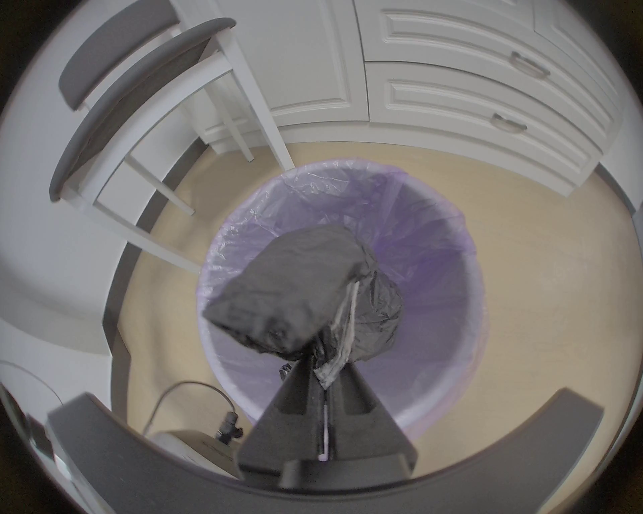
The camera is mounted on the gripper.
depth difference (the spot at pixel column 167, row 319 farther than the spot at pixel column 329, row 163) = 28.4 cm
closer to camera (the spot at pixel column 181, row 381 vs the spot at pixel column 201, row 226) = the spot at pixel column 181, row 381
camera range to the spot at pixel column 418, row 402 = 7.2 cm
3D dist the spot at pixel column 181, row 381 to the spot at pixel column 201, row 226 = 51.9 cm
